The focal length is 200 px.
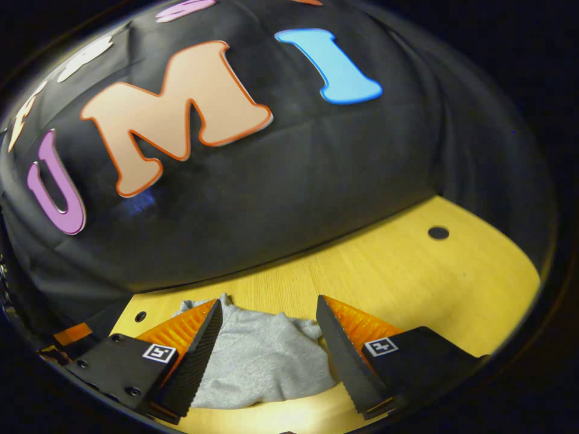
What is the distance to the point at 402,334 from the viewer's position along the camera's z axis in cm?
6.9

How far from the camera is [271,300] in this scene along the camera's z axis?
1.187 ft

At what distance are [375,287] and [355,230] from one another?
20.1 cm

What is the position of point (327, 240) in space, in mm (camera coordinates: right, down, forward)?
(96, 66, 470)

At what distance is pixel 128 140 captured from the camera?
0.866 feet

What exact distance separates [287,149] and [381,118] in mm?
254

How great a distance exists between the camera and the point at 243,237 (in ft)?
1.373

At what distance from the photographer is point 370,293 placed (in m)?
0.298

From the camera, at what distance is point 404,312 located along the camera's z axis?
9.13 inches

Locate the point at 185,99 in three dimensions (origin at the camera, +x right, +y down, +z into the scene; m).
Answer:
(-0.196, -0.270, 0.275)

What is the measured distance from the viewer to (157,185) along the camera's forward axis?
0.329 m

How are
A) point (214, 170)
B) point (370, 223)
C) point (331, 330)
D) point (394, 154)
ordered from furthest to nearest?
point (370, 223) > point (394, 154) > point (214, 170) > point (331, 330)

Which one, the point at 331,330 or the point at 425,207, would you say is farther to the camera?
the point at 425,207

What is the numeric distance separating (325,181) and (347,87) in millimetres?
265

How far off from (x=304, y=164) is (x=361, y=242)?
24.1 cm

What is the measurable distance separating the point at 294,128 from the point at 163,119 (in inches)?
10.53

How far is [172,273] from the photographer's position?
424mm

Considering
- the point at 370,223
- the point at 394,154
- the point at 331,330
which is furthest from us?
the point at 370,223

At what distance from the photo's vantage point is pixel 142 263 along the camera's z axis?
38.9 cm

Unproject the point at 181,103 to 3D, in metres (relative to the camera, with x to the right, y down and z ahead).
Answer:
(-0.204, -0.261, 0.275)

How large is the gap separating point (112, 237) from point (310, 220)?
50.2cm

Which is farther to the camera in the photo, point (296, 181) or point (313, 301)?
point (296, 181)
